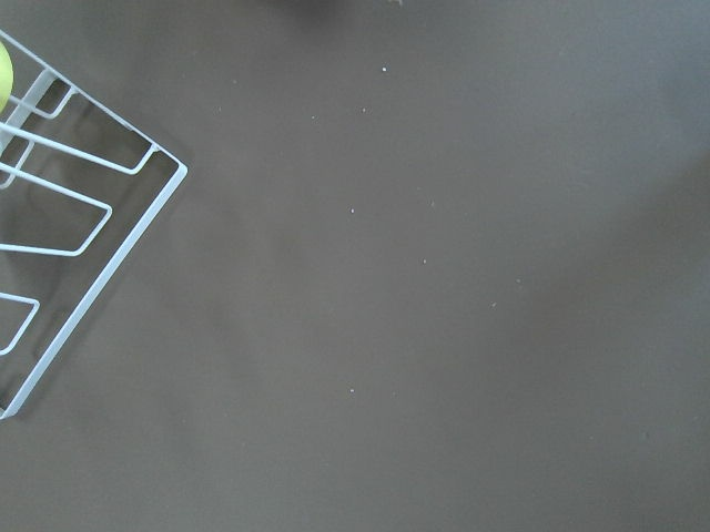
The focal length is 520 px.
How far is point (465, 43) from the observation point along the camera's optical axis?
1.295ft

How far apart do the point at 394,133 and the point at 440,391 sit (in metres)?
0.195

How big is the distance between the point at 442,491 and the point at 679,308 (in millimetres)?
219

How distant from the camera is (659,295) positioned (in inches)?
14.90

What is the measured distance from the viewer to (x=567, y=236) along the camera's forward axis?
0.383 meters

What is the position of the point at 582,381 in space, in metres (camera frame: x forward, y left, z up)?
(0.375, -0.165, -0.082)

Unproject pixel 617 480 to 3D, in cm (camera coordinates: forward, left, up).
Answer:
(36.9, -18.8, -15.2)

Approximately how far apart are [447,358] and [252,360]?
14.3 cm

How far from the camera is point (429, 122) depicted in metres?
0.391

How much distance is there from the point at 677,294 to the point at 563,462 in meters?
0.149

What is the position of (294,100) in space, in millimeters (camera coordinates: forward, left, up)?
(393, 46, 129)

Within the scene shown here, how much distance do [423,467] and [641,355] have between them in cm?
17.9

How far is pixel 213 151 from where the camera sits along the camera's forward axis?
0.391 meters

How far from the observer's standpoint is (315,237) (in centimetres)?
38.5

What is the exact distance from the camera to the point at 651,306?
378 mm

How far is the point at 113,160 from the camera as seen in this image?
391mm

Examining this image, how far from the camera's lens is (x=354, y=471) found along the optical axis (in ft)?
1.220

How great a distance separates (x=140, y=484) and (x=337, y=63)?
1.133ft
